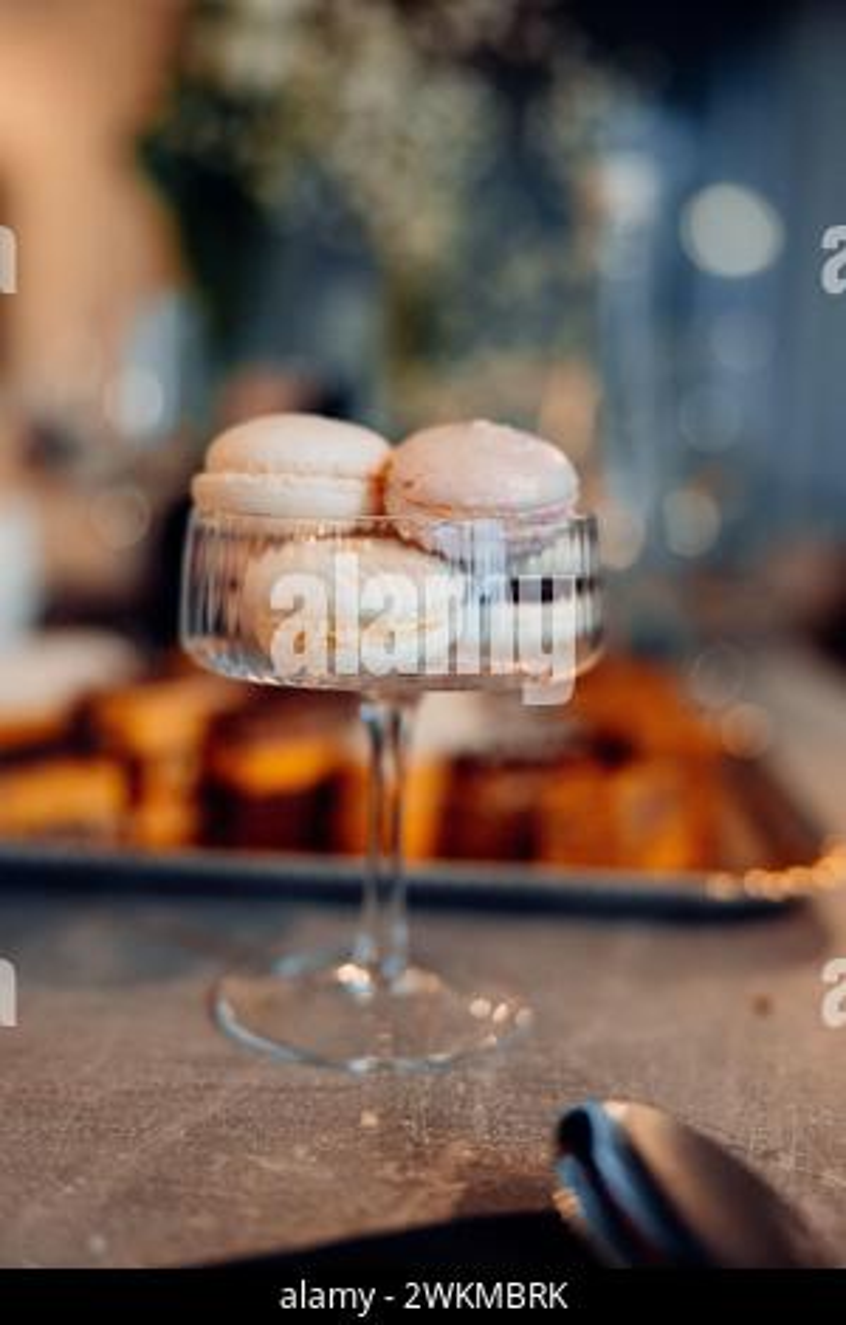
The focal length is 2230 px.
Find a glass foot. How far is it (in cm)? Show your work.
Pixel: (362, 1016)
Opposite edges: (215, 1005), (523, 1027)
Size in pixels = sqrt((523 - 215)^2 + (1027 - 1005)^2) = 309 px
Actual size: about 7.7 cm
Depth = focal length * actual size / size in pixels = 2230 * 7.7 / 309 = 55.6 cm
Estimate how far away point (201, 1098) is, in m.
0.509
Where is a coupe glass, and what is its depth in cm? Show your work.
Pixel: (384, 658)
Opposite edges: (356, 1069), (401, 522)
Size in pixels = sqrt((401 - 356)^2 + (1069 - 522)^2) = 549 px
Actual size: about 12.8 cm
Depth = focal length * actual size / size in pixels = 2230 * 12.8 / 549 = 52.0 cm
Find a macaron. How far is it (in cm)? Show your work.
Pixel: (359, 610)
Opposite edges: (255, 610), (458, 610)
Size in pixels = 458 - 255 = 203 px
Actual size: about 4.6 cm
Depth = focal length * actual size / size in pixels = 2230 * 4.6 / 203 = 50.5 cm
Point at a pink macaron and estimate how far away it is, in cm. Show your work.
Pixel: (480, 486)
Opposite edges: (387, 483), (576, 489)
Size in pixels = sqrt((576 - 387)^2 + (489 - 483)^2) = 189 px
Actual size: about 4.4 cm
Depth = focal length * actual size / size in pixels = 2230 * 4.4 / 189 = 51.9 cm
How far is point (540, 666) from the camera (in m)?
0.524
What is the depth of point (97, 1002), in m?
0.562
